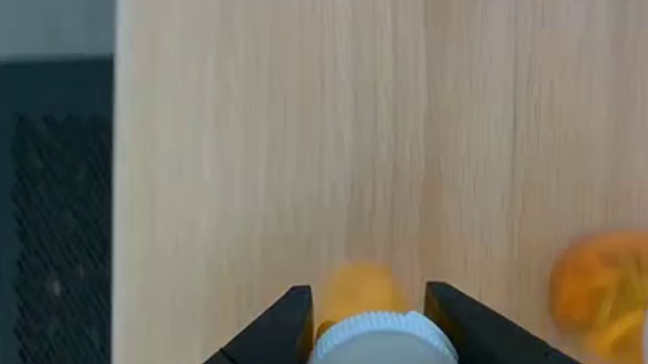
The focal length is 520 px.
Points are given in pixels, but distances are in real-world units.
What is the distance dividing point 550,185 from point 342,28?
0.079 metres

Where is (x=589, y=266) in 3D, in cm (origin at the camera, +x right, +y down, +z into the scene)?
(7.5, 2.4, 14.6)

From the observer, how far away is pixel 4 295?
603 mm

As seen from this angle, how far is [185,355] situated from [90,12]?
4.147ft

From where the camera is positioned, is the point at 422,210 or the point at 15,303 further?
the point at 15,303

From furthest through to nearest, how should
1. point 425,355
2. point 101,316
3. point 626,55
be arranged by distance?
1. point 101,316
2. point 626,55
3. point 425,355

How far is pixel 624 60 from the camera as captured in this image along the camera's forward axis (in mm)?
157

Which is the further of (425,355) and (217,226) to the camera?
(217,226)

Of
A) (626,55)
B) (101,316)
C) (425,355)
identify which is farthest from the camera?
(101,316)

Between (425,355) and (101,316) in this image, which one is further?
(101,316)

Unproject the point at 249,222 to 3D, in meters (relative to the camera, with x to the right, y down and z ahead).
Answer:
(-0.023, 0.013, 0.161)

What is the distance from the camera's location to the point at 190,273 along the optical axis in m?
0.162

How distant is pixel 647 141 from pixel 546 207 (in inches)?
1.39

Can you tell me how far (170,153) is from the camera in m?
0.164

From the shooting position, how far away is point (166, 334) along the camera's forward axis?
0.529 ft

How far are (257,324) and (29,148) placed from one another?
0.630m

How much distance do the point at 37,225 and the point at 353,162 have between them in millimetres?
569

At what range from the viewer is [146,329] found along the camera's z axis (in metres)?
0.162

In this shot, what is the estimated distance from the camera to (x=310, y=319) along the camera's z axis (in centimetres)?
8.8

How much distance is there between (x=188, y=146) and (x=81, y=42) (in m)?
1.226

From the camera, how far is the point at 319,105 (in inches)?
6.38

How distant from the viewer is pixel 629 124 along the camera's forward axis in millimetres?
156

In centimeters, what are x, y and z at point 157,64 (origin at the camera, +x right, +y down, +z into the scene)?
(-5.2, -3.7, 16.6)
